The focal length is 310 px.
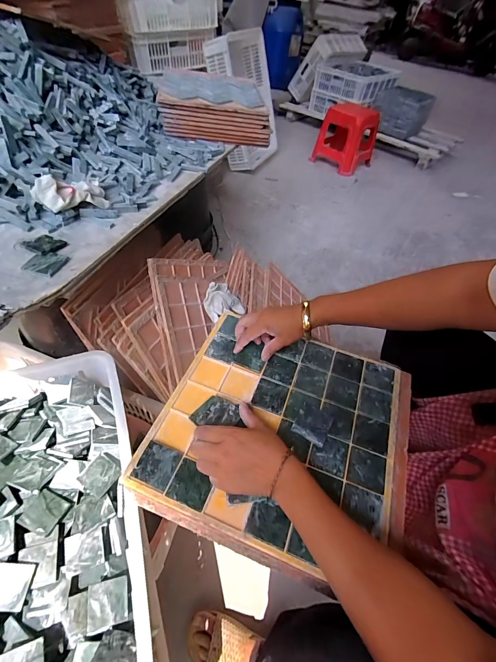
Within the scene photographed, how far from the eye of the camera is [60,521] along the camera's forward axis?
0.45m

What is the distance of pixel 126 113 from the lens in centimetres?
72.5

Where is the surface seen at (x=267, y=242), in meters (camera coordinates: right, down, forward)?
(0.081, -0.376, 1.300)

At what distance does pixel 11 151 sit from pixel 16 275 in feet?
0.89

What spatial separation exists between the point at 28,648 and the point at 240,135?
102.9cm

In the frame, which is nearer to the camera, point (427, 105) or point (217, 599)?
point (217, 599)

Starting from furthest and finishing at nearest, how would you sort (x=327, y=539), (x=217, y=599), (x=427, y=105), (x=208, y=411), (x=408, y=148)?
(x=408, y=148) > (x=427, y=105) > (x=217, y=599) > (x=208, y=411) > (x=327, y=539)

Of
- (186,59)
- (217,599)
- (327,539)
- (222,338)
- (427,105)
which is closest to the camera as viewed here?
(327,539)

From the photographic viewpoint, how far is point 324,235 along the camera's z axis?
1.37 m

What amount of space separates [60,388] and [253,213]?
1154 mm

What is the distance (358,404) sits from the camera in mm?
465

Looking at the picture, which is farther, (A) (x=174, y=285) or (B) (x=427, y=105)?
(B) (x=427, y=105)

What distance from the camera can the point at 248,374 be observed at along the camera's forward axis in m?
0.49

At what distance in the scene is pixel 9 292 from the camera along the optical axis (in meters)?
0.42

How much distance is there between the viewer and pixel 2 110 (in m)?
0.55

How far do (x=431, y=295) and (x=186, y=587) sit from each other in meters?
0.67

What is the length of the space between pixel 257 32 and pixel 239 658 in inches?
93.87

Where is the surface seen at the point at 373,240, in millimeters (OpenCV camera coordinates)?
(558, -400, 1368)

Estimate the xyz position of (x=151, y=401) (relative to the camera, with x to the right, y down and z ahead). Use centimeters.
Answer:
(-21.5, 15.6, 68.2)

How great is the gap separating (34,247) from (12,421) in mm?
295

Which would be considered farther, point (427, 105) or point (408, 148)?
point (408, 148)

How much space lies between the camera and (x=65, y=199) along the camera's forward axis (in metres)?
0.49

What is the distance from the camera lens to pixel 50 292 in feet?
1.41
